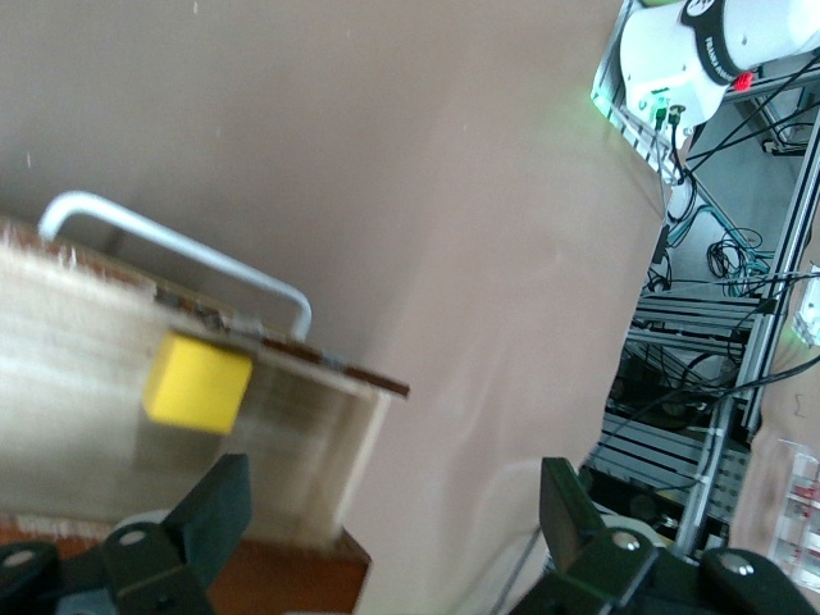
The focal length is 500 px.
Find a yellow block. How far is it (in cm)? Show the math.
Position in the image: (197, 381)
Endpoints: (151, 372), (240, 401)
Span in pixels = √((240 − 151)² + (401 − 372)²) = 94 px
Real span ≈ 5.8 cm
Depth = focal length × real span ÷ span in pixels = 500 × 5.8 ÷ 94 = 30.9 cm
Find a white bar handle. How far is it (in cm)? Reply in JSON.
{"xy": [72, 204], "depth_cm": 39.7}
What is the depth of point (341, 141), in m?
0.525
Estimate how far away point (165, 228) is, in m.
0.440
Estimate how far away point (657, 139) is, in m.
0.820
